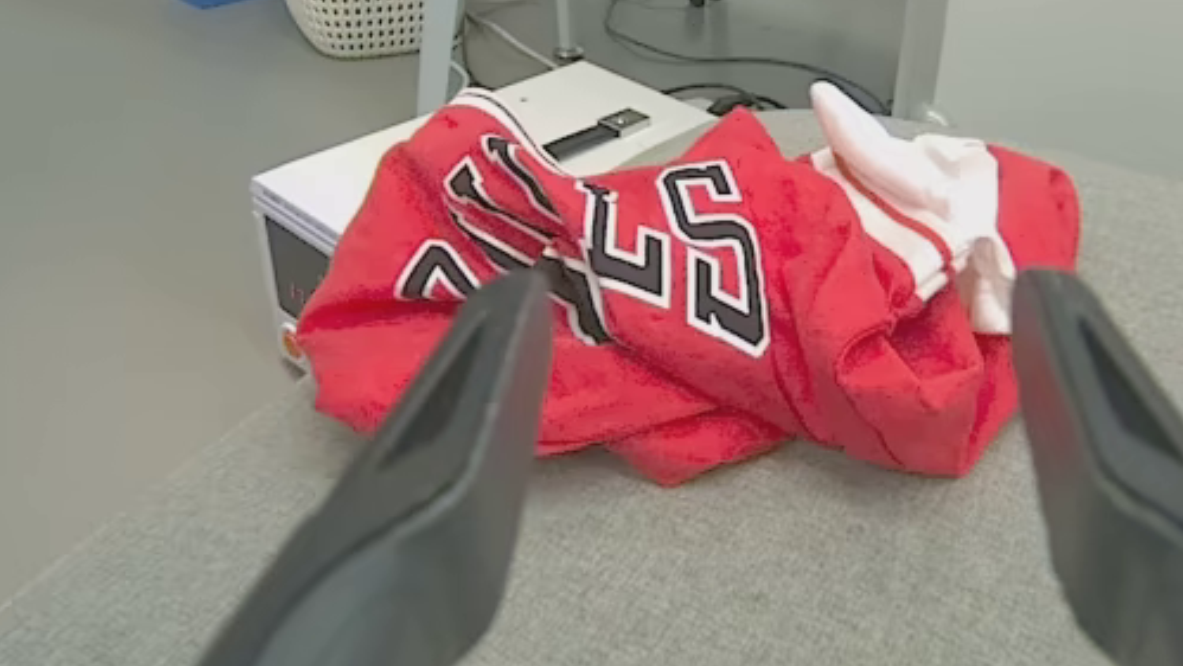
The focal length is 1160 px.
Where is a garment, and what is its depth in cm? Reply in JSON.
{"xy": [759, 321], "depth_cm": 30.8}
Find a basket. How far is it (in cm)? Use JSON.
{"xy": [359, 1], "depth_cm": 138.0}
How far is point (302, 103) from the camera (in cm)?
132.7
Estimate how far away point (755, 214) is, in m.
0.328
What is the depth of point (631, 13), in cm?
162.0
